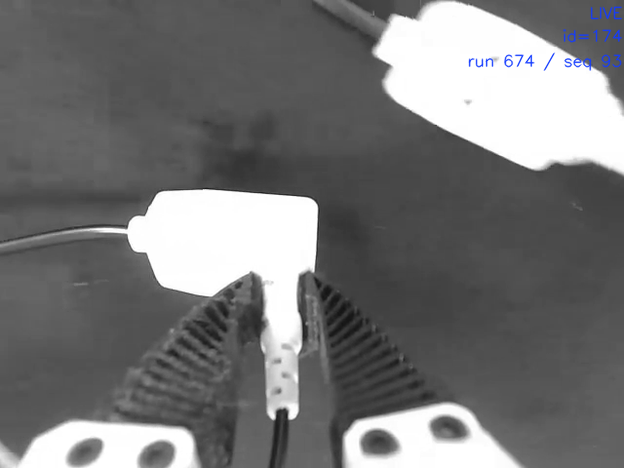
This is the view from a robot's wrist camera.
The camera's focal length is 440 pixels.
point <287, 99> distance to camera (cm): 13.4
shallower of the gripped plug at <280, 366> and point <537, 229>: gripped plug at <280, 366>
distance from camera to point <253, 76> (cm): 13.1
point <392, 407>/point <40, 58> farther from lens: point <40, 58>
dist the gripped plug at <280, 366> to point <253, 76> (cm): 8.3
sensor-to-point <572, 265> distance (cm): 16.4
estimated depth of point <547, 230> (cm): 15.8
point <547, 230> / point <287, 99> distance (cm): 10.3
